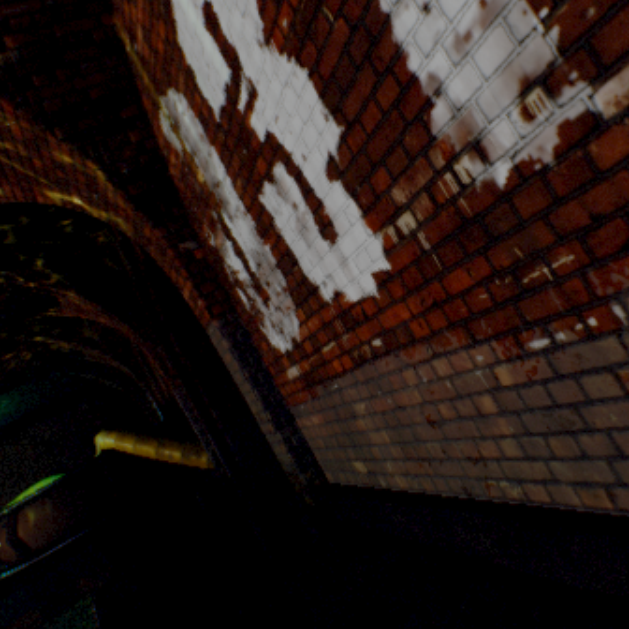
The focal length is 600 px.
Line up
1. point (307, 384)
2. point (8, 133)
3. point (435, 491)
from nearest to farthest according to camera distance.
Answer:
point (435, 491) < point (307, 384) < point (8, 133)

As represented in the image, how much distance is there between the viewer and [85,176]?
15.7 ft

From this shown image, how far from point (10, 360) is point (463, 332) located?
1267cm

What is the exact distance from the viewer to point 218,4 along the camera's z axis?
2.67 metres

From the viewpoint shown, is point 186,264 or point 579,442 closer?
point 579,442

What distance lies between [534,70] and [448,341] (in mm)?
1160

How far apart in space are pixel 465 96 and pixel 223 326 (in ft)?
11.5

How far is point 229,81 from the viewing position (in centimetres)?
296

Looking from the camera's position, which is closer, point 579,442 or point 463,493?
point 579,442

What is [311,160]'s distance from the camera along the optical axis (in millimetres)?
2573

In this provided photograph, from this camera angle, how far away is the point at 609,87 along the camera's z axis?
120 cm

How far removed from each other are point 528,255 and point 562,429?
2.04ft

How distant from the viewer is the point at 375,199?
226 cm

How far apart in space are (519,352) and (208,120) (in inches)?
93.6

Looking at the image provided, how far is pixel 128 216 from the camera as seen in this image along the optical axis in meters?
4.99

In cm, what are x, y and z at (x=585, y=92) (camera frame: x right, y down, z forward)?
(61, -50, 126)

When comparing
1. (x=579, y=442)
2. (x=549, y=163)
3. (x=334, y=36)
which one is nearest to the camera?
(x=549, y=163)

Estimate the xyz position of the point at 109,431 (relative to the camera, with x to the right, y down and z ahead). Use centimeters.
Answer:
(-396, 223, 1246)

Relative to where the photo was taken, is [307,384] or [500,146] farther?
[307,384]

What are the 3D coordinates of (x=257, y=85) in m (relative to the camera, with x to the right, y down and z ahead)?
(-0.26, -1.06, 2.70)

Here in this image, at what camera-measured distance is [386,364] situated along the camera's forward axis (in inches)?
113

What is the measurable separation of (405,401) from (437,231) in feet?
3.68

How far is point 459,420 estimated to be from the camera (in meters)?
2.50
